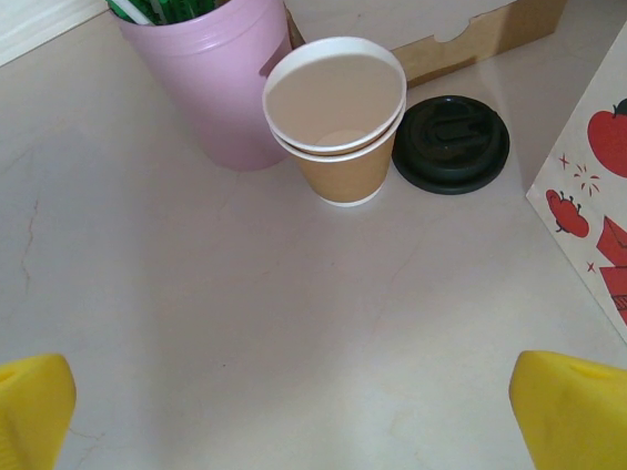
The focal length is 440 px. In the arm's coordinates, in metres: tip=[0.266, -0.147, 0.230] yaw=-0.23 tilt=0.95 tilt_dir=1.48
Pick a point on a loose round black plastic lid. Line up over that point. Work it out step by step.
Loose round black plastic lid: at (451, 143)
Where the gripper would land: (355, 422)
Error right in the picture ≈ 0.089 m
Error up in the picture ≈ 0.188 m
Picture right, in the arm's axes = (cos(yaw), sin(yaw)) = (cos(-0.23), sin(-0.23)) = (0.974, -0.228)
Picture up, in the arm's axes = (-sin(yaw), cos(yaw)) = (0.228, 0.974)
Move = error right × picture right + error up × picture up = 0.089 × (0.974, -0.228) + 0.188 × (0.228, 0.974) = (0.130, 0.163) m
Target = tip + move = (0.266, -0.147) + (0.130, 0.163) = (0.396, 0.016) m
Distance to move = √(0.130² + 0.163²) = 0.208 m
Lined up before the move (within 0.02 m)? 0.208 ≥ 0.02, so no
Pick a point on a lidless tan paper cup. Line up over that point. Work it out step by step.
Lidless tan paper cup: at (336, 114)
Where the gripper would land: (355, 422)
Error right in the picture ≈ 0.009 m (as if seen from straight overhead; perspective puts the point's pixel left of the landing spot)
Error up in the picture ≈ 0.183 m
Picture right, in the arm's axes = (cos(yaw), sin(yaw)) = (cos(-0.23), sin(-0.23)) = (0.974, -0.228)
Picture up, in the arm's axes = (-sin(yaw), cos(yaw)) = (0.228, 0.974)
Move = error right × picture right + error up × picture up = 0.009 × (0.974, -0.228) + 0.183 × (0.228, 0.974) = (0.050, 0.176) m
Target = tip + move = (0.266, -0.147) + (0.050, 0.176) = (0.316, 0.029) m
Distance to move = √(0.050² + 0.176²) = 0.183 m
Lined up before the move (within 0.02 m)? 0.183 ≥ 0.02, so no
